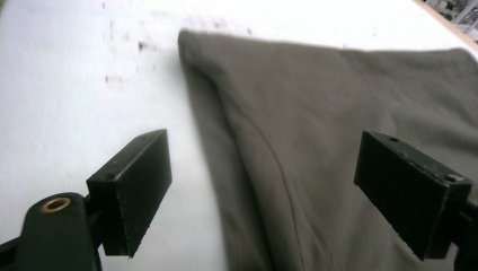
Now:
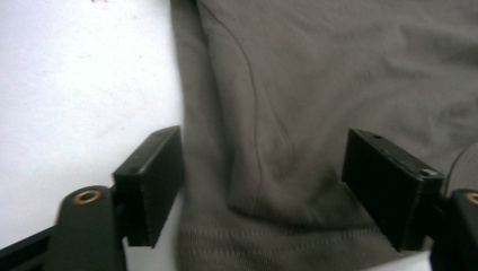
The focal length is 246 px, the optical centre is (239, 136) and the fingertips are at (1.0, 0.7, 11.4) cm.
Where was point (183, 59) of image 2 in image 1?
[211, 153]
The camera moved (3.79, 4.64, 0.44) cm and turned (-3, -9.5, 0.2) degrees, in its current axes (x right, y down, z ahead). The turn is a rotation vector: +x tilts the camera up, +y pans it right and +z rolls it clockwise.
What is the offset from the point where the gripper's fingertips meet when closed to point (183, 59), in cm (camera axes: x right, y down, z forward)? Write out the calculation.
In image 1: (211, 153)
Lens distortion: small
With the camera's turn undone = (211, 153) rotated by (3, 9.5, -0.2) degrees = (252, 140)
Disparity in y = 140 - 59 = 81 px
Pixels from centre = 140 - 136 = 4 px
Depth = (focal length · move down - pixels from centre · move ahead) / disparity = (246 · 4.64 - 4 · 0.44) / 81 = (1141.44 - 1.76) / 81 = 1139.68 / 81 = 14.1 cm
Right of the camera = (x - centre x) · depth / focal length = (183 - 239) · 14.1 / 246 = -3.2 cm
Down from the camera = (y - centre y) · depth / focal length = (59 - 136) · 14.1 / 246 = -4.4 cm
From the fingertips = (right, down, depth) - fingertips = (-3.2, -4.4, 14.1) - (1.0, 0.7, 11.4) = (-4.2, -5.1, 2.7) cm
If I closed now, would that point be between the fingertips? no
